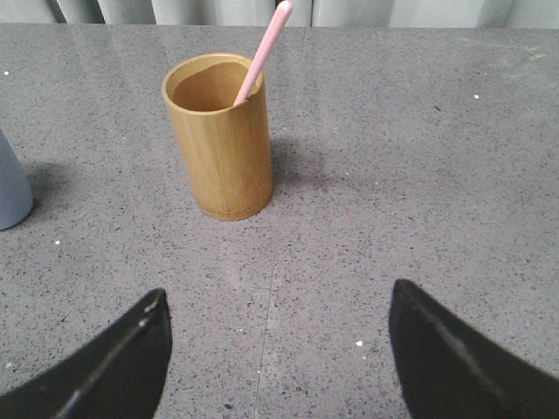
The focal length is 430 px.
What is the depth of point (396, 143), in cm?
47.0
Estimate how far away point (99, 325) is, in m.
0.345
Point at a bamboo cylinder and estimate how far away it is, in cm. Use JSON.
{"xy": [222, 137], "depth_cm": 32.4}
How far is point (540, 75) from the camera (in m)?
0.539
